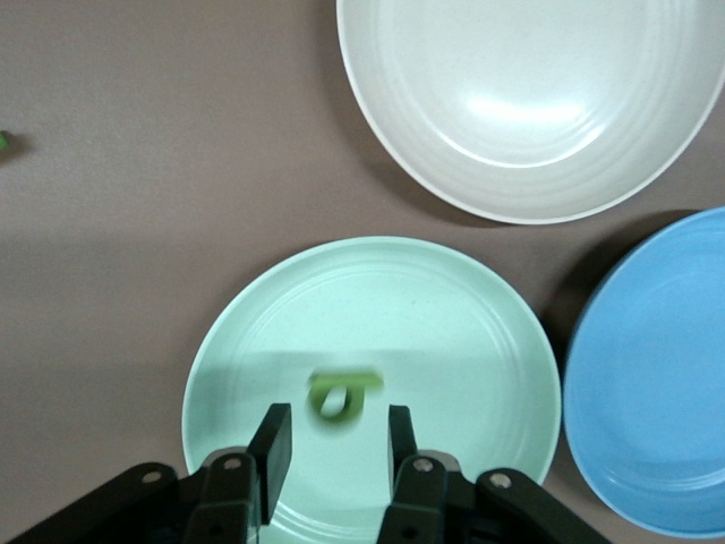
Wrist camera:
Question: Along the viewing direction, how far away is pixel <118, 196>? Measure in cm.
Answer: 22.4

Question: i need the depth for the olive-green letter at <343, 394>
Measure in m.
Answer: 0.247

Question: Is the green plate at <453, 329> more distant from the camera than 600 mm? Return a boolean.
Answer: false

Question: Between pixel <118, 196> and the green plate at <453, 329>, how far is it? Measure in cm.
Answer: 19.2

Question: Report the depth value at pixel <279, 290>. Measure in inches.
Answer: 8.8

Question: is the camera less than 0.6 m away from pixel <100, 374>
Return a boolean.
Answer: true

